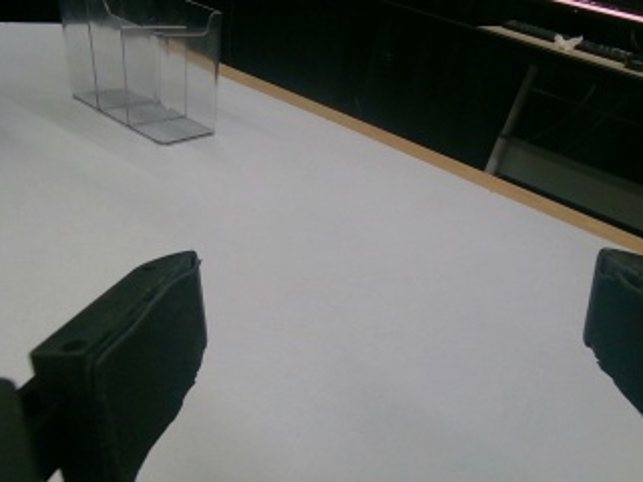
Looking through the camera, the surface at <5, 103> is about 15 in away.
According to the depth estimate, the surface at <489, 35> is 41 in from the camera.
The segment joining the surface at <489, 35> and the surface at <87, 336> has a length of 47 in.
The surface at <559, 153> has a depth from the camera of 61 in.
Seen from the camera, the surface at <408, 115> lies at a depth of 65 in.
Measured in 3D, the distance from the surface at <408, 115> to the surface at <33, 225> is 61 in.
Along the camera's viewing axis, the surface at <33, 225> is 10 in out.
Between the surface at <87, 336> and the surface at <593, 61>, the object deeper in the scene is the surface at <593, 61>.
